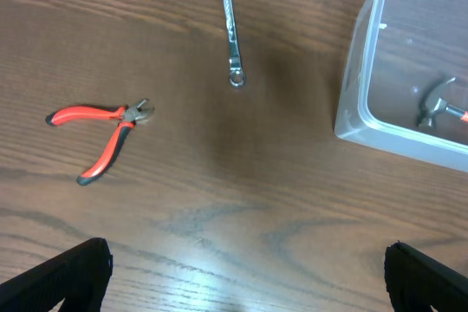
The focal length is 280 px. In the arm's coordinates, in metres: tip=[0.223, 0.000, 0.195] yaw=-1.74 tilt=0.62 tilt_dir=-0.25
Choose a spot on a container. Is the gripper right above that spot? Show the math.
Container: pixel (426, 42)
Where the gripper would land: (236, 220)
Error right in the picture ~ 0.226 m
Error up in the picture ~ 0.212 m
Picture right, in the arm's axes = (cos(yaw), sin(yaw)) = (cos(-1.74), sin(-1.74)) = (-0.168, -0.986)
Picture up, in the arm's axes = (-sin(yaw), cos(yaw)) = (0.986, -0.168)
Move = error right * picture right + error up * picture up = 0.226 * (-0.168, -0.986) + 0.212 * (0.986, -0.168) = (0.171, -0.258) m
Goal = tip + move = (0.223, 0.000) + (0.171, -0.258) = (0.394, -0.258) m
Distance to move = sqrt(0.171**2 + (-0.258)**2) = 0.310 m
Lined up (within 0.02 m)? 0.310 >= 0.02, so no
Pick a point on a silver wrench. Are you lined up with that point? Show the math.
Silver wrench: pixel (236, 70)
Where the gripper would land: (236, 220)
Error right in the picture ~ -0.004 m
Error up in the picture ~ 0.165 m
Picture right, in the arm's axes = (cos(yaw), sin(yaw)) = (cos(-1.74), sin(-1.74)) = (-0.168, -0.986)
Picture up, in the arm's axes = (-sin(yaw), cos(yaw)) = (0.986, -0.168)
Move = error right * picture right + error up * picture up = -0.004 * (-0.168, -0.986) + 0.165 * (0.986, -0.168) = (0.163, -0.024) m
Goal = tip + move = (0.223, 0.000) + (0.163, -0.024) = (0.386, -0.024) m
Distance to move = sqrt(0.163**2 + (-0.024)**2) = 0.165 m
Lined up (within 0.02 m)? 0.165 >= 0.02, so no
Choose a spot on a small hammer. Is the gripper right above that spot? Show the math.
Small hammer: pixel (434, 105)
Where the gripper would land: (236, 220)
Error right in the picture ~ 0.221 m
Error up in the picture ~ 0.129 m
Picture right, in the arm's axes = (cos(yaw), sin(yaw)) = (cos(-1.74), sin(-1.74)) = (-0.168, -0.986)
Picture up, in the arm's axes = (-sin(yaw), cos(yaw)) = (0.986, -0.168)
Move = error right * picture right + error up * picture up = 0.221 * (-0.168, -0.986) + 0.129 * (0.986, -0.168) = (0.090, -0.240) m
Goal = tip + move = (0.223, 0.000) + (0.090, -0.240) = (0.313, -0.240) m
Distance to move = sqrt(0.090**2 + (-0.240)**2) = 0.256 m
Lined up (within 0.02 m)? 0.256 >= 0.02, so no
